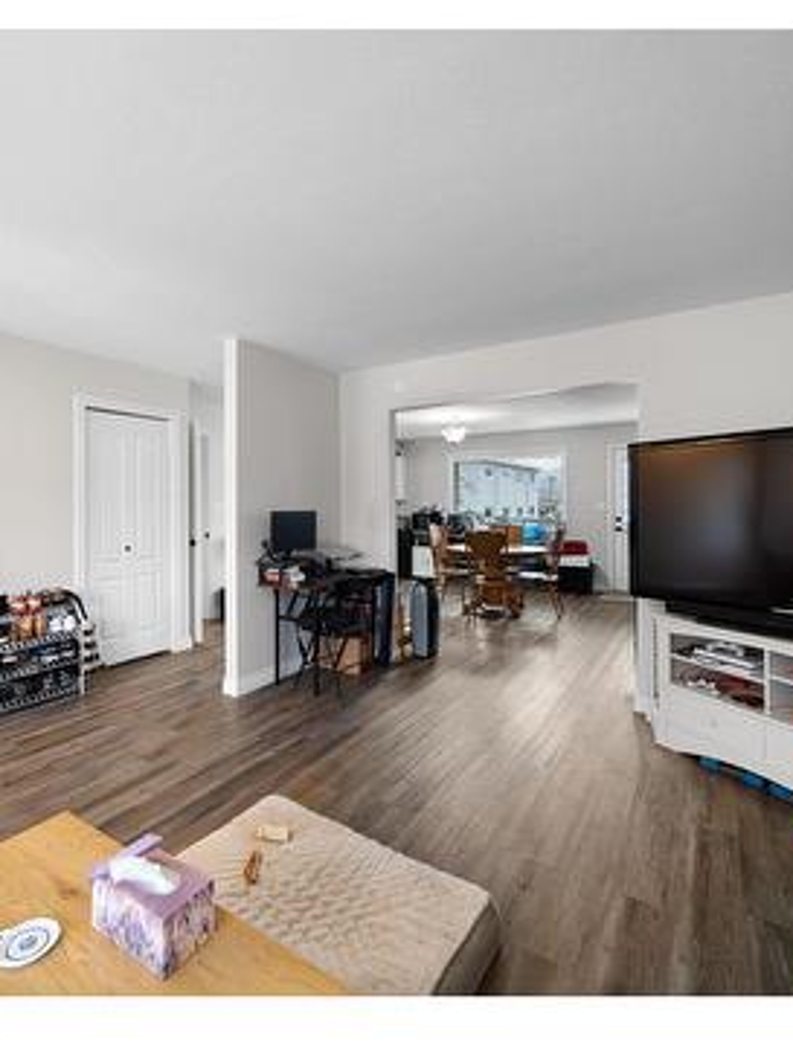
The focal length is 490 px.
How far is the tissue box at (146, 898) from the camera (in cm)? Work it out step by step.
Opposite edges: (99, 863), (203, 945)
Actual size ≈ 26.7 cm
Apparent size = √((203 - 99)² + (945 - 863)²) = 132 px
Depth = focal length · actual size / apparent size = 490 · 26.7 / 132 = 99.1 cm
